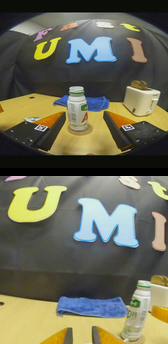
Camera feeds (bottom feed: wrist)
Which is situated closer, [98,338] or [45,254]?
[98,338]

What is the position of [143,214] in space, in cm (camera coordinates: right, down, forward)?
(40.2, -36.6, 70.6)

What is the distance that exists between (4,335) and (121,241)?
2.357ft

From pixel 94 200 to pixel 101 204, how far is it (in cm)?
5.3

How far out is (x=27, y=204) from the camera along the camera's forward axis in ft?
1.995

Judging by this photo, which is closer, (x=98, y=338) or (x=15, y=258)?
(x=98, y=338)

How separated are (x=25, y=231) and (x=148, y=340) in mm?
791

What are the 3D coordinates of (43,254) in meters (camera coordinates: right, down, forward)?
(-0.212, -0.035, 0.617)

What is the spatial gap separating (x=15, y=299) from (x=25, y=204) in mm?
632

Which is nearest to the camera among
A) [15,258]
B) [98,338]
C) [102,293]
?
[98,338]

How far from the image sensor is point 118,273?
65.9cm

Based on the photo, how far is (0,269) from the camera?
56.6 cm

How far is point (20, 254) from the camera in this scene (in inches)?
23.43

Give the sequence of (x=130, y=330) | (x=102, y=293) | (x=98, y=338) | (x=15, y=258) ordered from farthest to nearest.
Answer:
(x=102, y=293) → (x=15, y=258) → (x=130, y=330) → (x=98, y=338)

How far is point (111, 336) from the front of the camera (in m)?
0.100

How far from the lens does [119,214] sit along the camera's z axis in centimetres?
68.5

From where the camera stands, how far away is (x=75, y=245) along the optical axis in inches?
25.42

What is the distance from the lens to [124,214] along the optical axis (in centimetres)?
68.8

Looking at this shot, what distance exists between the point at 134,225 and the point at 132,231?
54 mm

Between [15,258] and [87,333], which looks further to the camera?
[15,258]

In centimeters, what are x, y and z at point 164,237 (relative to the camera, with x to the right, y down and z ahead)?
(56.0, -20.0, 70.3)

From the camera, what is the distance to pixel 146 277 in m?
0.670

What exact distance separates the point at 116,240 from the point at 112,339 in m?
0.627
